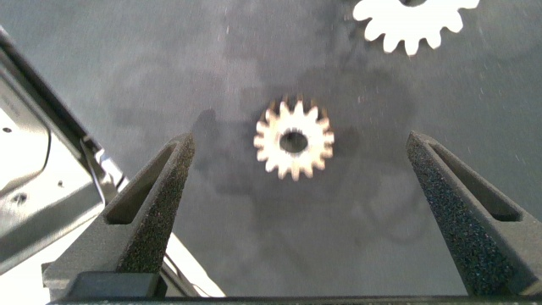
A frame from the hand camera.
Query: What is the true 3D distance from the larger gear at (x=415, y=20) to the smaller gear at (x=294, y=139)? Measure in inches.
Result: Roughly 3.0 inches in a straight line.
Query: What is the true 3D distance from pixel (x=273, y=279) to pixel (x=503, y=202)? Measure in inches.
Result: Roughly 6.9 inches in a straight line.
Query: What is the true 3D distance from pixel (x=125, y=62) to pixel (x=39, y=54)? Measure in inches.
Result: Roughly 2.1 inches in a straight line.
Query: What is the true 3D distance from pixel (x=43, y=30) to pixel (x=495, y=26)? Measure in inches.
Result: Roughly 9.5 inches in a straight line.
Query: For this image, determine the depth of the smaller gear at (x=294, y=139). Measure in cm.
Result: About 14.9 centimetres.
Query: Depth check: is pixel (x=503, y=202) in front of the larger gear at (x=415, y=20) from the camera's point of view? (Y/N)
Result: Y
